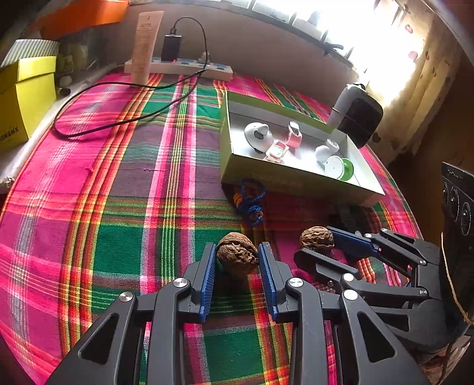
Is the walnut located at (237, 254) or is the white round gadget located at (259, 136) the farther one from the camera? The white round gadget.
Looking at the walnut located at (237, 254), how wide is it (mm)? 23 mm.
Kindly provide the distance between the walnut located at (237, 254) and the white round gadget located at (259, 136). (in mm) 141 mm.
